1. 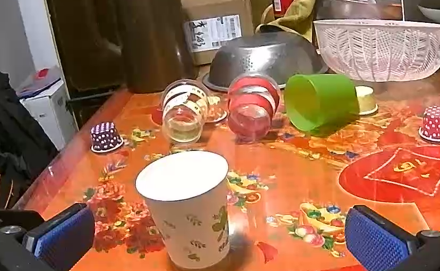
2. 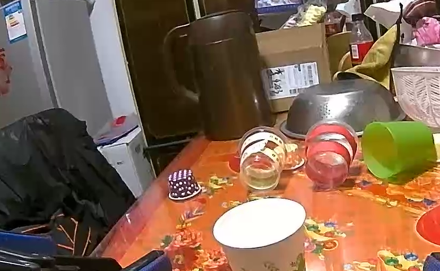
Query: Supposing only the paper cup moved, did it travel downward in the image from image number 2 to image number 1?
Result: no
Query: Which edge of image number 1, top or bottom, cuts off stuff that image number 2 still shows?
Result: top
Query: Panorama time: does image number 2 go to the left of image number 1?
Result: yes
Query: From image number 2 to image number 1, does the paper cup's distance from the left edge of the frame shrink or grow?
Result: shrink
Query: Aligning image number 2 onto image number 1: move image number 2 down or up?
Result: up
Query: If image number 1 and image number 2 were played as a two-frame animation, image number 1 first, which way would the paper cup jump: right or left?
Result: right
